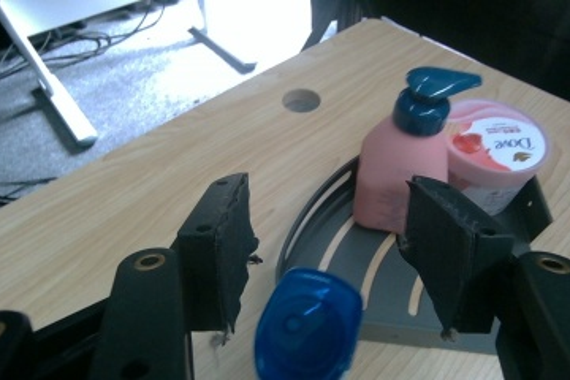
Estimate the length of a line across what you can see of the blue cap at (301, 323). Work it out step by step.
Physical span ≈ 3.3 cm
Edges: (258, 323), (360, 323)
Span in the image = 360 − 258 = 102 px
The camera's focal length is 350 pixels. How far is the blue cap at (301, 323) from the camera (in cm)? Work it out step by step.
Distance from the camera = focal length × physical span / span in the image = 350 × 3.3 / 102 = 11.3 cm
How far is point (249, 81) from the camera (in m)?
0.477
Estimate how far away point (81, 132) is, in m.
1.261
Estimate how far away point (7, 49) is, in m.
1.680
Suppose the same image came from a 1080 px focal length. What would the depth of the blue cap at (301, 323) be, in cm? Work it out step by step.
Distance from the camera = focal length × physical span / span in the image = 1080 × 3.3 / 102 = 34.9 cm
